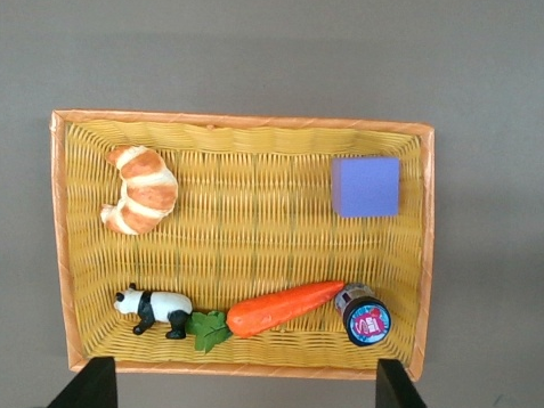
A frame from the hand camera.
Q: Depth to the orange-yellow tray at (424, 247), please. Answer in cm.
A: Close to 46.8 centimeters.
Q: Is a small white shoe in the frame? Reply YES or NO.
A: NO
